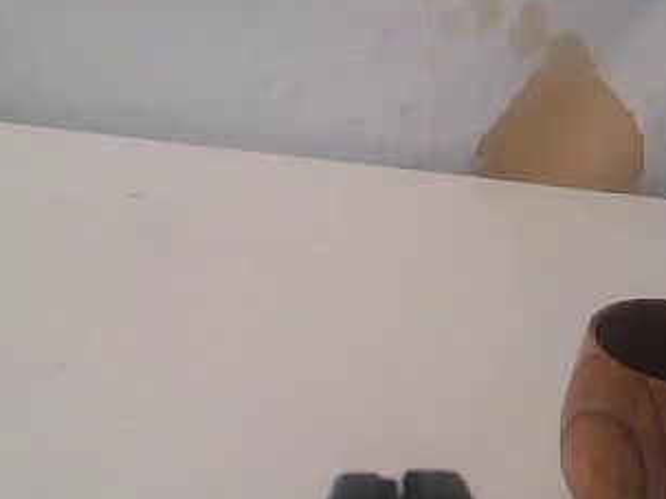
[request] what is distance of the spot at x=418, y=130 to the camera
[reply] 62.4 cm
[request] the depth at the spot at x=357, y=181?
[reply] 60.8 cm
[request] How far is the spot at x=141, y=23 from me, looking through this camera?
[reply] 63.2 cm
[request] Now determine: the spot at x=343, y=75 or the spot at x=346, y=425, which is farther from the camera?
[reply] the spot at x=343, y=75
[request] What is the distance between the spot at x=95, y=242 and the spot at x=346, y=425, measured point to point?
[reply] 19.0 cm
[request] distance from the spot at x=141, y=23 to the spot at x=581, y=242?
[reply] 28.3 cm
